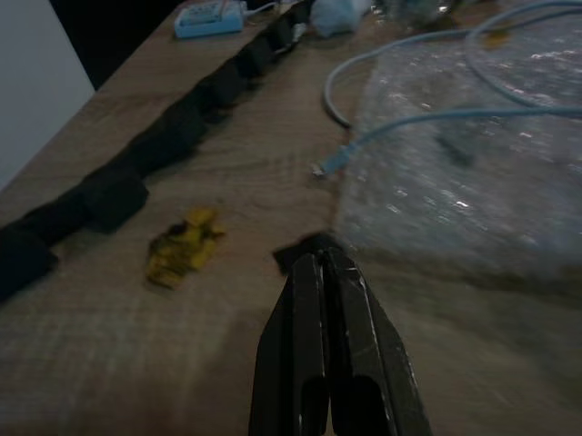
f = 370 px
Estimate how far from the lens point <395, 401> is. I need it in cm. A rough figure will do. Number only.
6
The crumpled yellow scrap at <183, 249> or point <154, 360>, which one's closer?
point <154, 360>
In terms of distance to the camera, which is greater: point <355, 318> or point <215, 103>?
point <215, 103>
